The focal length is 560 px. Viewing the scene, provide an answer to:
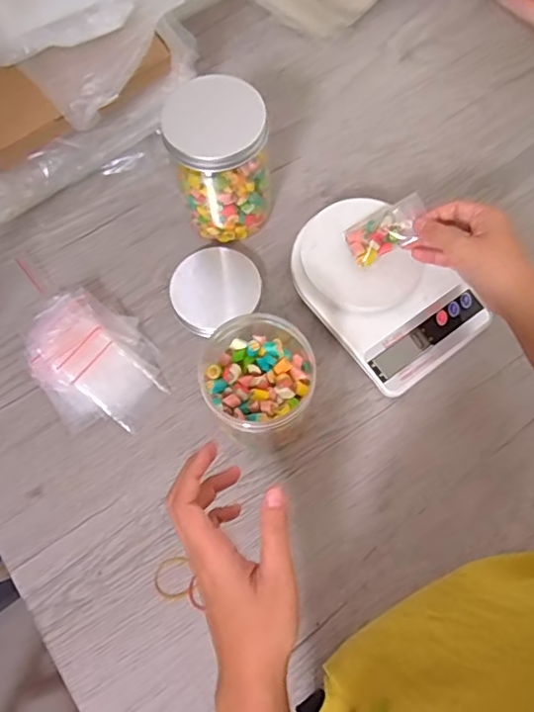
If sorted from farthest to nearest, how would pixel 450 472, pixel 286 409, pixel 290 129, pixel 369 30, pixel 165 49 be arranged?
pixel 369 30 → pixel 290 129 → pixel 165 49 → pixel 450 472 → pixel 286 409

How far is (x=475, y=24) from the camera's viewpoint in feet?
2.224

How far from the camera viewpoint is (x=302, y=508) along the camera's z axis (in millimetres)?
476

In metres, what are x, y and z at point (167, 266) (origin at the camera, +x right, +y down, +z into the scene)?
(-0.101, -0.091, 0.575)

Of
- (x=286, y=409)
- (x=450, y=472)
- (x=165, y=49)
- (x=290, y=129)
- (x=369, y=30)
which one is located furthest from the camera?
(x=369, y=30)

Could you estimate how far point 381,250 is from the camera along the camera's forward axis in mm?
507

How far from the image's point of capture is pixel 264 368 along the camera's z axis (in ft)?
1.506

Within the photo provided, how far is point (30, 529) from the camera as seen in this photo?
48.8cm

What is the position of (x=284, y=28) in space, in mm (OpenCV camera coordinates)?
(21, -397, 681)

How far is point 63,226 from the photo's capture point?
1.955 feet

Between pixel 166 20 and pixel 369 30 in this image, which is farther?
pixel 369 30

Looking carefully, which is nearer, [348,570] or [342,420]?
[348,570]

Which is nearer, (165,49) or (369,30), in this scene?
(165,49)

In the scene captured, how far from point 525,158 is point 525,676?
540 millimetres

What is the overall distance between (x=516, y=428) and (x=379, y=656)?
0.269 metres

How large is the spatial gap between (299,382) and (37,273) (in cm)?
30.4

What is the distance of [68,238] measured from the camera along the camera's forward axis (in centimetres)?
59.2

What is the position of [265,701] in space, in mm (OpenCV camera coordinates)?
(-1, 191, 312)

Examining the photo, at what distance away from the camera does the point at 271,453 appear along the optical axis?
1.637 ft

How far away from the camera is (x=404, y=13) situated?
0.692 metres

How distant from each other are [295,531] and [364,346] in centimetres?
17.2

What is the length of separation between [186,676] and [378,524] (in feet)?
0.634

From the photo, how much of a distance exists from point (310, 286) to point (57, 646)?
37.0 centimetres
